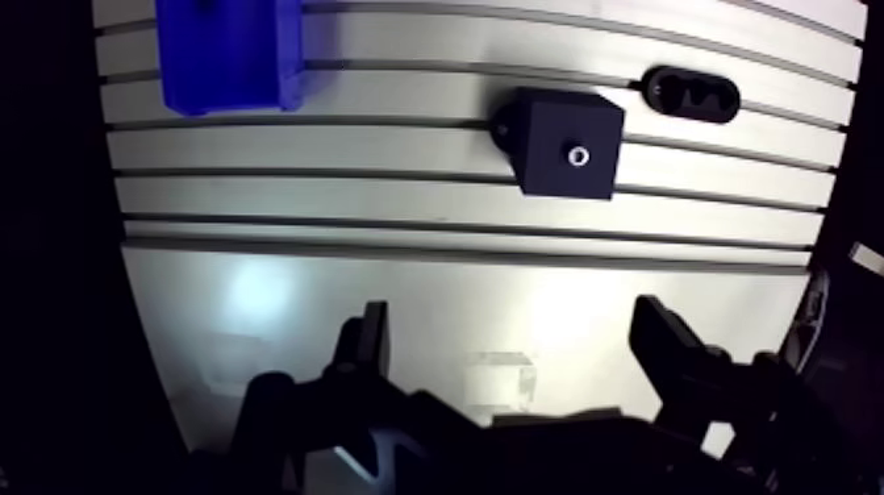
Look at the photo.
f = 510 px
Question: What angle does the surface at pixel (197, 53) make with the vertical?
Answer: About 5 degrees.

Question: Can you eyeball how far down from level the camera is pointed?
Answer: About 65 degrees.

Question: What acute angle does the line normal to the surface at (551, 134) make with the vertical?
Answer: About 3 degrees.

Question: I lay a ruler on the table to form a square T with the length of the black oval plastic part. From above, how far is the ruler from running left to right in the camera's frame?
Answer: About 86 degrees.

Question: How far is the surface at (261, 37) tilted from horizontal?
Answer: About 1 degree.

